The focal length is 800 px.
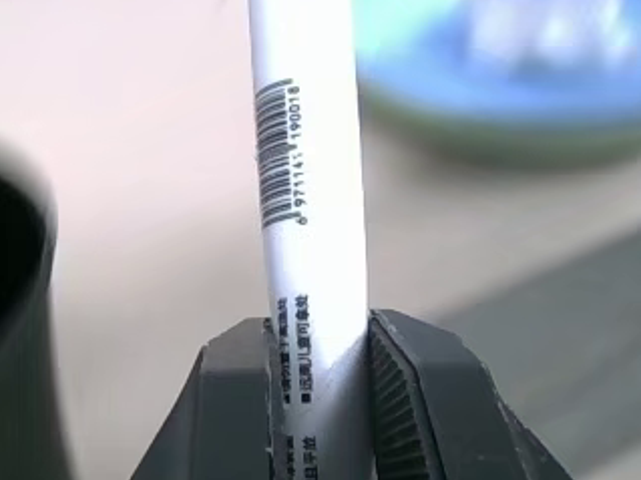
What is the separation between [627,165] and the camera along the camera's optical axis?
0.344m

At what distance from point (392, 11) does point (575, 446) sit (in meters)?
0.284

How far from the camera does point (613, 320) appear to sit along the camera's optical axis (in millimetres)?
241

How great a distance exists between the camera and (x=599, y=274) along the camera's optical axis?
26.0 cm

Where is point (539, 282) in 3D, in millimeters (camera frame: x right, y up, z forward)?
(69, -14, 257)

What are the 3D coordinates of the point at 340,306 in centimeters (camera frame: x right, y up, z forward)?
(0.2, -0.8, 9.4)

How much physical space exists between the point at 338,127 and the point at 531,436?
1.75 inches

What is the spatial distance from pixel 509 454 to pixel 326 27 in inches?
2.30

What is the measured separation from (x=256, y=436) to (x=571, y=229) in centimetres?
26.0

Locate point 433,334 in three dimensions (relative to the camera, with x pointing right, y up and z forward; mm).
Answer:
(13, -11, 91)

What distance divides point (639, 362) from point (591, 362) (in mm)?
17

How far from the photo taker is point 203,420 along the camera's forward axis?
69 millimetres

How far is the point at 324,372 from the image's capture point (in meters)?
0.092

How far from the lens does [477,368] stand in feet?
0.268

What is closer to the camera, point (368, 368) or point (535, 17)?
point (368, 368)

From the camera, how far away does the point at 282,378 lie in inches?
3.62

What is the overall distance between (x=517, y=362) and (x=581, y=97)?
17.8 cm

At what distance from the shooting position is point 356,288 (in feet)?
0.315

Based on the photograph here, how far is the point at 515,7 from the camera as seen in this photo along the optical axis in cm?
38.0

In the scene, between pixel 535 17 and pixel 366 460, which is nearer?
pixel 366 460
